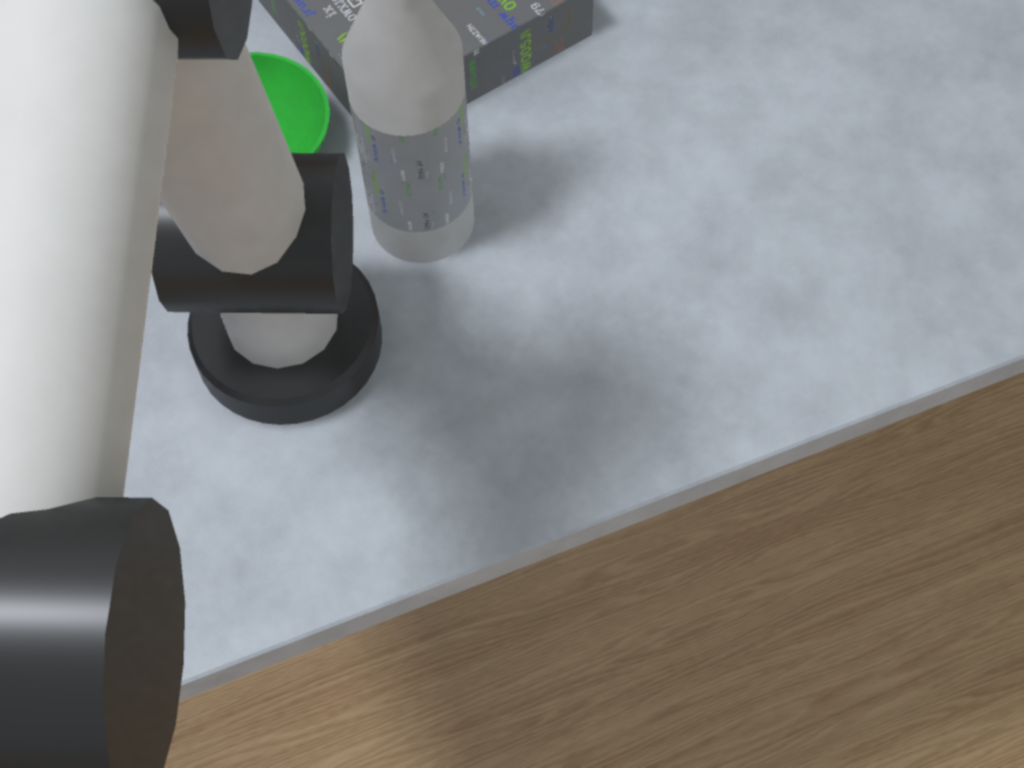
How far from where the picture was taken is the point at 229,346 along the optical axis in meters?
1.014

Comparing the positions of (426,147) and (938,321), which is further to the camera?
(938,321)

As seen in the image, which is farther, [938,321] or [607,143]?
[607,143]

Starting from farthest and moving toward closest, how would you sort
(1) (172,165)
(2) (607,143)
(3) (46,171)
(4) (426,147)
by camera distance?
1. (2) (607,143)
2. (4) (426,147)
3. (1) (172,165)
4. (3) (46,171)

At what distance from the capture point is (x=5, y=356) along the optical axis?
1.610 feet

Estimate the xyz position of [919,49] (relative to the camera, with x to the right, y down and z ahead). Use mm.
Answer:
(318, -261, 1169)

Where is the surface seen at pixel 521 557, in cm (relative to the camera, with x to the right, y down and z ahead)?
(0.6, 11.4, 98.6)

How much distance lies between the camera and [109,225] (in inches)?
20.62

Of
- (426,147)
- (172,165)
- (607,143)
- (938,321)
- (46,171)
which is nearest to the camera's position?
(46,171)

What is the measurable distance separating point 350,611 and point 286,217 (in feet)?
0.875

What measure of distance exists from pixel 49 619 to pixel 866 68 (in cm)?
88.3

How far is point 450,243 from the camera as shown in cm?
107.4

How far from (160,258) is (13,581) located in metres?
0.458

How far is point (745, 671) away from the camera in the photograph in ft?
5.838

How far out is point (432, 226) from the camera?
1.045 m

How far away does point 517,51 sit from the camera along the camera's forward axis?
113.7cm

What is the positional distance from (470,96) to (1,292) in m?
0.688

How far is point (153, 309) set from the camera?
3.510ft

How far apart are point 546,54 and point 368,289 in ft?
0.861

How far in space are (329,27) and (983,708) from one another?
1140 millimetres

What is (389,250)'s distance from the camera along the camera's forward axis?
3.557 ft

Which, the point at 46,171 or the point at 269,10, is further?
the point at 269,10

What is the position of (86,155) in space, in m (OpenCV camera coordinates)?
(-0.149, -0.080, 0.524)
